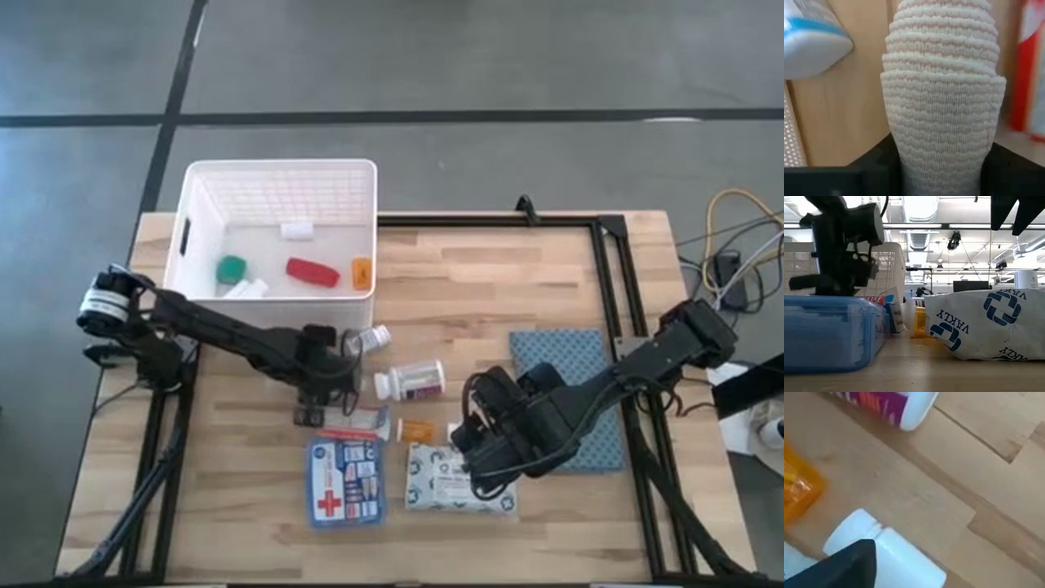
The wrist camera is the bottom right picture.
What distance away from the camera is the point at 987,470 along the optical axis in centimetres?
28.0

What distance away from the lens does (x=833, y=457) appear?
0.28 meters

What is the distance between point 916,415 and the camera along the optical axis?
0.775 feet

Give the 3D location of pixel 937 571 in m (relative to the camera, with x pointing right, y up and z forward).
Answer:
(0.015, -0.050, 0.238)

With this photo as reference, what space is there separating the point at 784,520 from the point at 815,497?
0.02 metres

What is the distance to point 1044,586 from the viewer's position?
0.876 feet

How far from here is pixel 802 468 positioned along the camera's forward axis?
258 millimetres

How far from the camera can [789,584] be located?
0.259 feet

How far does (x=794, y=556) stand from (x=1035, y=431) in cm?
18.9

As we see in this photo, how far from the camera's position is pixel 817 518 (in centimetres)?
27.3

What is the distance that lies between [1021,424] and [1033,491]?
0.169ft

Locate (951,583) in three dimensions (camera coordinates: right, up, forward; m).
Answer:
(0.026, -0.065, 0.267)

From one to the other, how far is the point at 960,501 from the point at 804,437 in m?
0.12

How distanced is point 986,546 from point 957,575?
2.9 cm

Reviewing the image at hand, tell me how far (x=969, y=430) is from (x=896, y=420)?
6.8 cm

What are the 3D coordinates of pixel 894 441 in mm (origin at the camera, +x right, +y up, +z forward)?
(-13, 34, 283)

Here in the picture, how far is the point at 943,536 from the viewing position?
0.27m

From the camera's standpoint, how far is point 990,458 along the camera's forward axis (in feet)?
0.92
